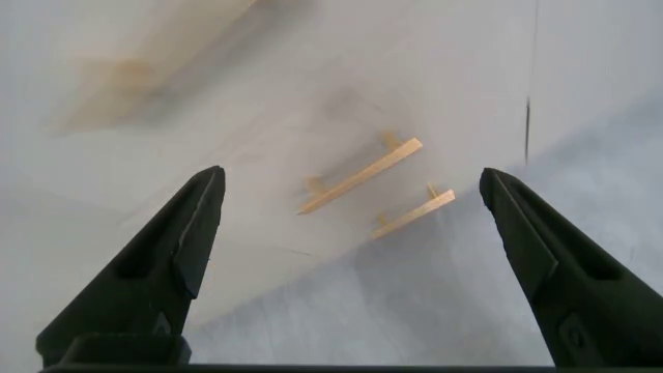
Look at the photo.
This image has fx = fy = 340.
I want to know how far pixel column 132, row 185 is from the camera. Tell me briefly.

Approximately 314 mm.

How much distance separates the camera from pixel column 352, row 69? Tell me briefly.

Somewhere near 301 mm.

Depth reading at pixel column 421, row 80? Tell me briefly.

I'd estimate 346 mm.

